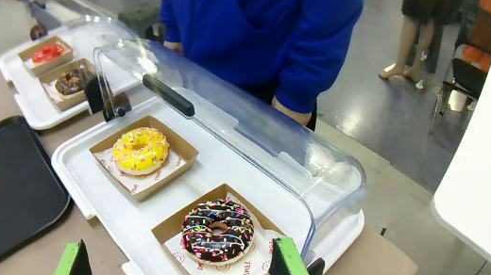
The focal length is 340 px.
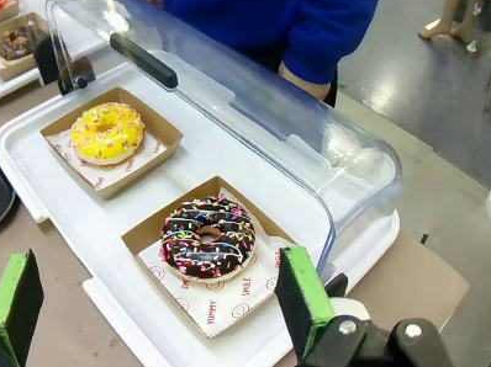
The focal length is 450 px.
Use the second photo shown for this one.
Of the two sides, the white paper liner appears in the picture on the left.
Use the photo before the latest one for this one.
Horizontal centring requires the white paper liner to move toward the right.
